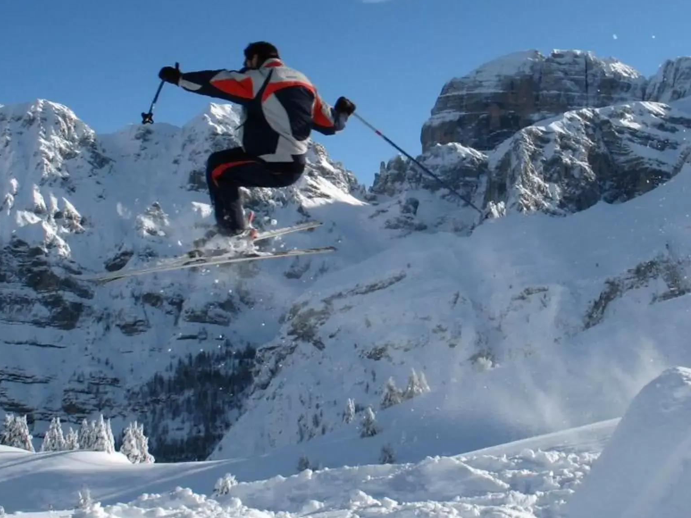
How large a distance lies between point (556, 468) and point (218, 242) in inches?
312

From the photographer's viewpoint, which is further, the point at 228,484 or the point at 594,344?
the point at 594,344

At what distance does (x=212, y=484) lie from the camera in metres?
44.5

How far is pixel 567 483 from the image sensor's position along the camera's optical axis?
16.0 meters

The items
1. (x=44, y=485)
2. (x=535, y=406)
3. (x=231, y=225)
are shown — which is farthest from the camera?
(x=44, y=485)

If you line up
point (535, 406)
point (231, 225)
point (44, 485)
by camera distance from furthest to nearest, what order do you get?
point (44, 485) > point (535, 406) > point (231, 225)

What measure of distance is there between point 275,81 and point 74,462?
5732 centimetres

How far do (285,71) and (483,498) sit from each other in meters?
7.61

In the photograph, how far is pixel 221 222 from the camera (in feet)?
44.9

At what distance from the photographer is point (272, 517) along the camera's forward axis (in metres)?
13.6

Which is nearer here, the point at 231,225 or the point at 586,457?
the point at 231,225

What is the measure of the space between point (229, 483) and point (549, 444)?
28.0 ft

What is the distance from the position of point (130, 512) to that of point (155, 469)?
44.4 meters

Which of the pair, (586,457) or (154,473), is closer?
(586,457)

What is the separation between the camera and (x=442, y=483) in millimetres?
17212

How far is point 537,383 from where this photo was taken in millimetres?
51799

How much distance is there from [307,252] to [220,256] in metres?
3.18

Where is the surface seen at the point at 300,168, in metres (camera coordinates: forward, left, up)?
(12.47, 0.60, 1.23)

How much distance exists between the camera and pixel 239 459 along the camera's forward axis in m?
54.5

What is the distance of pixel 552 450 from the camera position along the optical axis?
20646mm

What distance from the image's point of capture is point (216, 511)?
13856 millimetres

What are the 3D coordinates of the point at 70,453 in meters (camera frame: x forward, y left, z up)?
(66.58, 19.32, -13.65)

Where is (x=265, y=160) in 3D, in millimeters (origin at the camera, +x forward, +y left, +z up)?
(11963, 1027, 1267)
